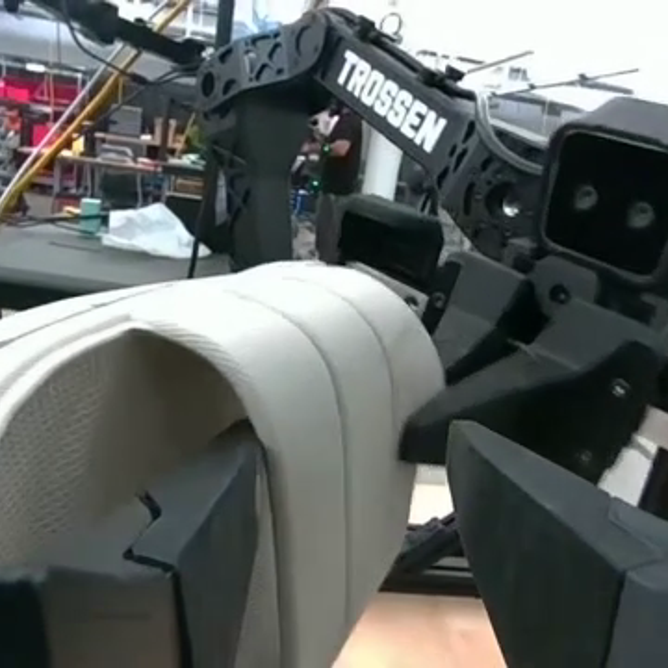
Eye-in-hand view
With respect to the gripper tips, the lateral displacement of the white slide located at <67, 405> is 4.6 centimetres left.
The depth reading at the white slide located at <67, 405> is 9.2 centimetres.
